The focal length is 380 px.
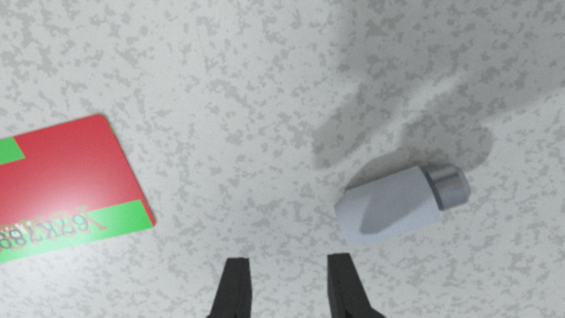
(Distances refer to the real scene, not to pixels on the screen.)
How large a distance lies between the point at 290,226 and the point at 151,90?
0.080m

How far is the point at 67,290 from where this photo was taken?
182 millimetres

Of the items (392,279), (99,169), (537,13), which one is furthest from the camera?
(392,279)

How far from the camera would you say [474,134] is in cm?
14.9

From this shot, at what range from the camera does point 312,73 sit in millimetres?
139

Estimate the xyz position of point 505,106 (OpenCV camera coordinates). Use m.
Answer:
(0.085, -0.020, 0.144)

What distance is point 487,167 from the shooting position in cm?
15.5

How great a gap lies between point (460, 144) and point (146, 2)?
0.128 meters

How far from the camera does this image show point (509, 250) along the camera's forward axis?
0.172 m

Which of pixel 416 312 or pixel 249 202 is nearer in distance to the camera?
pixel 249 202

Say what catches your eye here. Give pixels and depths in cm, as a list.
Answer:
- card (67, 189): 15.8 cm
- plug (400, 203): 13.8 cm

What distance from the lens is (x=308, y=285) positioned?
0.181 m

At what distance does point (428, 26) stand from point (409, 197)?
0.061 meters

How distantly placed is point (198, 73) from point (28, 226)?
104mm

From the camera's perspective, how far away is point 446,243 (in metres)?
0.170

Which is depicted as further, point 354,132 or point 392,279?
point 392,279

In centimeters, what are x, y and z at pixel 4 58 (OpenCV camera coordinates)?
(-10.1, -3.6, 13.7)

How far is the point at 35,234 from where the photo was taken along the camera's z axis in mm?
167
